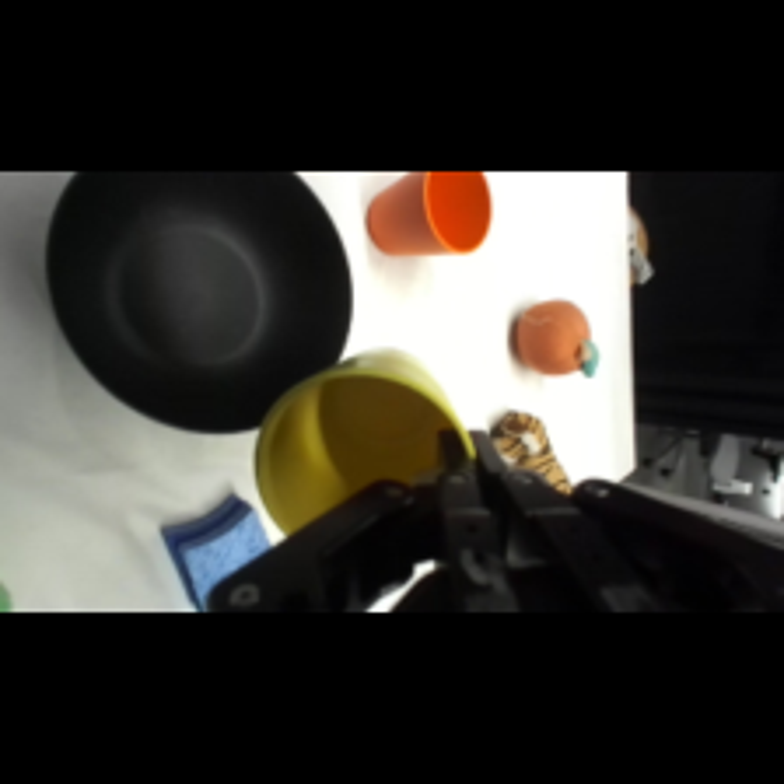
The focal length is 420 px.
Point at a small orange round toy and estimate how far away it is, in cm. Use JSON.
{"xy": [554, 334], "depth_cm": 48.0}
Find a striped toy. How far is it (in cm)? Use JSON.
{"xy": [526, 446], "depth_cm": 48.8}
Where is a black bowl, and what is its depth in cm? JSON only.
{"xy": [197, 295], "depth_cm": 29.5}
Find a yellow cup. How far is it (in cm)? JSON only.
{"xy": [355, 439], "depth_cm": 20.3}
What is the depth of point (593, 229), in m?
0.639
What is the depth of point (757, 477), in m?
4.036
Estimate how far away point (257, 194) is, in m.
0.278
